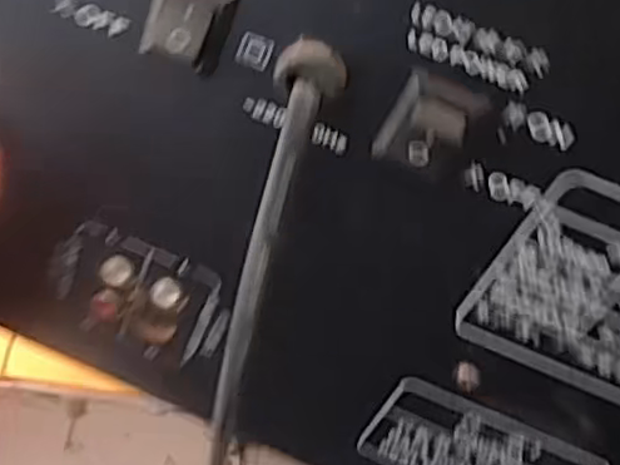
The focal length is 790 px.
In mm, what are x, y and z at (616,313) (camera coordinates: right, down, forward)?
(65, 16, 181)

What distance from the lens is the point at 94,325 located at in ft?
0.724

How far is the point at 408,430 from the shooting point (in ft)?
0.737

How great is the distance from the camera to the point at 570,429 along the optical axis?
210 mm

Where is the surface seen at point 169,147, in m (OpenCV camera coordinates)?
(-0.036, -0.022, 0.196)

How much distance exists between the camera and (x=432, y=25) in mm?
141

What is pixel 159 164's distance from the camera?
19.8cm

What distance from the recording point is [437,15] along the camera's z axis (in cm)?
14.1

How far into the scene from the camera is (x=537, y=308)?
184 millimetres

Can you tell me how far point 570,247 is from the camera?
6.78 inches

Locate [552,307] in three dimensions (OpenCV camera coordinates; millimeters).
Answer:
(52, 15, 183)

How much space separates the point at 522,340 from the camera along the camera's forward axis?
0.190 m
